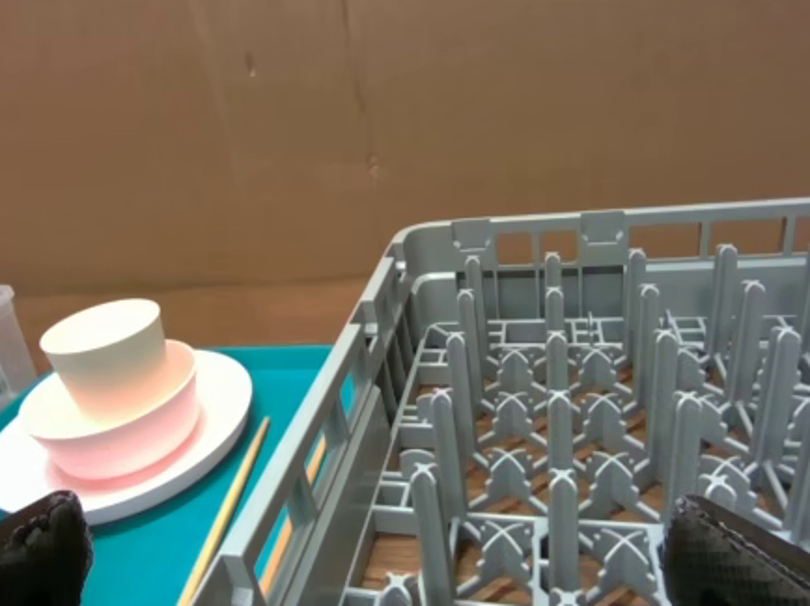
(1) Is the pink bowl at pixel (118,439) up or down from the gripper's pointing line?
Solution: The gripper should go down.
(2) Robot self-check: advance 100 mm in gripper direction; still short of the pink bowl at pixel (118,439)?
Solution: yes
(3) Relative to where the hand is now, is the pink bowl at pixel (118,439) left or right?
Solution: Confirmed: left.
